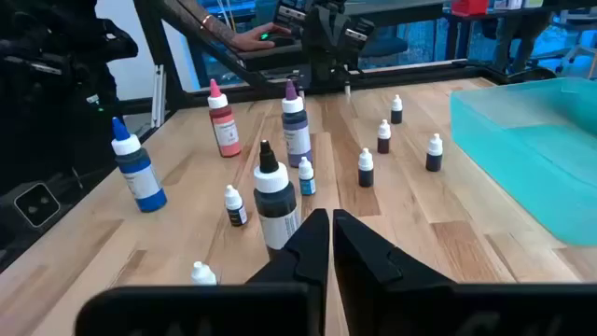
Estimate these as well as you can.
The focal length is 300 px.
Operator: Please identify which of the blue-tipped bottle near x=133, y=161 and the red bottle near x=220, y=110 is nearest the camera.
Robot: The blue-tipped bottle
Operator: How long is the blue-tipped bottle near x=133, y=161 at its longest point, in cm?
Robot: About 11.5 cm
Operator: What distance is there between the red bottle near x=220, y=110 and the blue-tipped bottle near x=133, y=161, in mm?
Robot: About 146 mm
